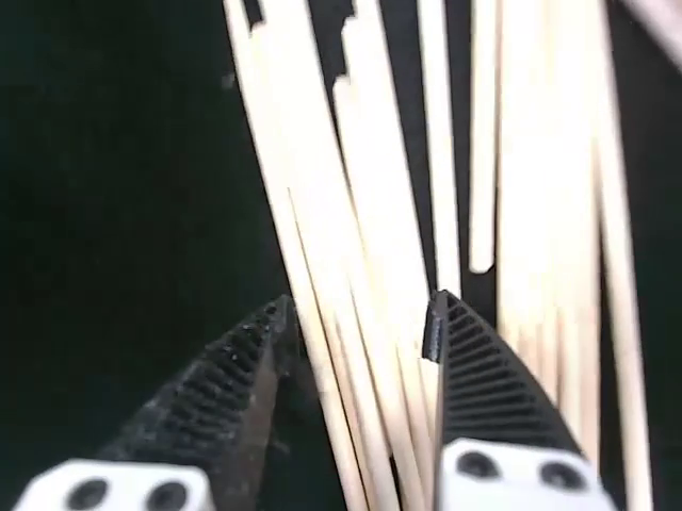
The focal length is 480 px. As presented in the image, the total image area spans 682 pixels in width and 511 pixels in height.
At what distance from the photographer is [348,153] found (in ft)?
0.460

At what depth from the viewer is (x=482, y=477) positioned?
7.6cm

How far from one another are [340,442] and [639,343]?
9.4 centimetres

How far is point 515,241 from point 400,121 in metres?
0.048

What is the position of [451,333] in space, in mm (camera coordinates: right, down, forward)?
(24, 19, 118)

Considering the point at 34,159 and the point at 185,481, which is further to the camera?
the point at 34,159

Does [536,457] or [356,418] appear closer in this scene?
[536,457]

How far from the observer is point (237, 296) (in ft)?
0.462

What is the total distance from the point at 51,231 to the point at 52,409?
51 millimetres

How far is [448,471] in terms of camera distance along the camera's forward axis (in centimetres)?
7.6

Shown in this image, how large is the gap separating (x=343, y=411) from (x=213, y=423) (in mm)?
62

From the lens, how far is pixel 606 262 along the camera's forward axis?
0.470 ft

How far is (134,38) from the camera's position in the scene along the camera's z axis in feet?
0.453

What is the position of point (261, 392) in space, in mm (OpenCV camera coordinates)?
(-20, 30, 104)

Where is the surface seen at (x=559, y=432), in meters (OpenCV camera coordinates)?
(0.037, 0.032, 0.086)

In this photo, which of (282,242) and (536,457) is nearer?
(536,457)

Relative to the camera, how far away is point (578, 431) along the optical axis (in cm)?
14.0

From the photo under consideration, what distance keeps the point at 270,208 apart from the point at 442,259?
0.053 meters

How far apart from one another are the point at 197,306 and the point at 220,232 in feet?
0.073

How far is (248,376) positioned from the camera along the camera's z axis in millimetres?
102

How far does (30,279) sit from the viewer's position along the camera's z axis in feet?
0.455
